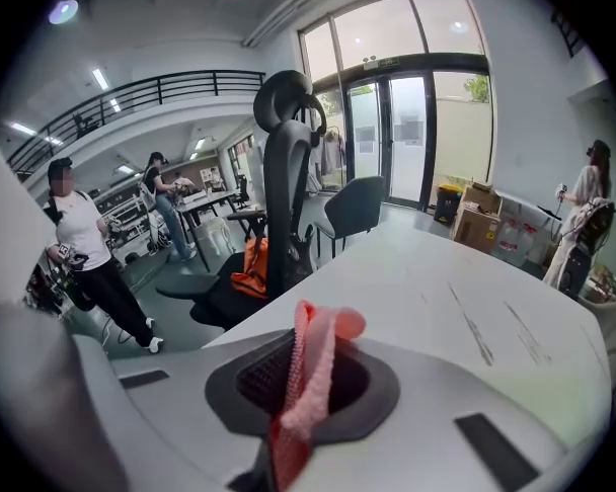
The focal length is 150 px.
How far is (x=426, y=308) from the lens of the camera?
172mm

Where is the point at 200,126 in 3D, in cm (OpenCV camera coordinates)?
(-276.2, -315.1, 290.8)

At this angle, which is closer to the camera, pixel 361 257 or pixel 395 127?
pixel 361 257

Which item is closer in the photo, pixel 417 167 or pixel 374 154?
pixel 417 167

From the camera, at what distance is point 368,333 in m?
0.16

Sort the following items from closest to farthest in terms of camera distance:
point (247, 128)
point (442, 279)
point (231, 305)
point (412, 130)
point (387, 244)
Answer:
point (442, 279)
point (387, 244)
point (231, 305)
point (412, 130)
point (247, 128)

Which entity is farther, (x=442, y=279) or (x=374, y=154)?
(x=374, y=154)

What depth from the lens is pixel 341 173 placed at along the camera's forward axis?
311.5 cm

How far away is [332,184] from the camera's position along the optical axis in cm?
365.5

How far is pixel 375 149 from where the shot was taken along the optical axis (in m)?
2.54

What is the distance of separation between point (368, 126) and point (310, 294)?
11.176 ft

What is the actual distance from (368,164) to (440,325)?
334.0 cm

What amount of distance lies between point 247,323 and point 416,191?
10.578ft

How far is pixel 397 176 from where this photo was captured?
252.8cm

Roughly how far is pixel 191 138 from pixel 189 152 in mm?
1281

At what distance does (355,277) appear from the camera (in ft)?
0.80

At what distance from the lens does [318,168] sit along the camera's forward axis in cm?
335.6

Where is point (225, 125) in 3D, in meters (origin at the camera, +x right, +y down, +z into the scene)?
(-2.385, -3.574, 3.519)

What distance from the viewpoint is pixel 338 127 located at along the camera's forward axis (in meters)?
2.77

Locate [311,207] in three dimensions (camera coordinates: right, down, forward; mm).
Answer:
(79, -851, 3292)

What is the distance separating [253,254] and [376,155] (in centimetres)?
302.5

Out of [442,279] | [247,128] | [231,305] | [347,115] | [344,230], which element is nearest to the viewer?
[442,279]

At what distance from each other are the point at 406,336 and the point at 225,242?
8.207ft
